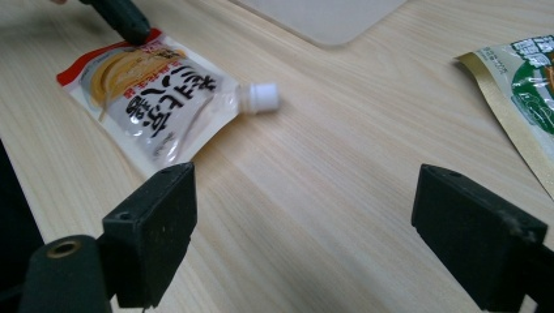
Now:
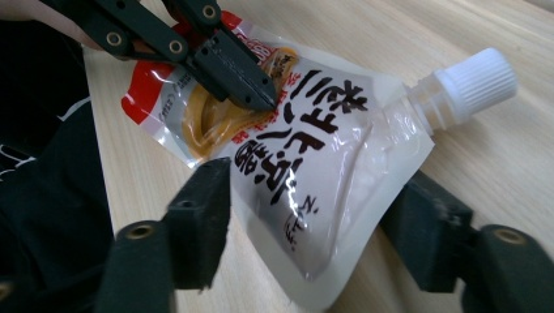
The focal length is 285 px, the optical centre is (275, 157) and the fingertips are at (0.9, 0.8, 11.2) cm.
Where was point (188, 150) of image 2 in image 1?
[90, 99]
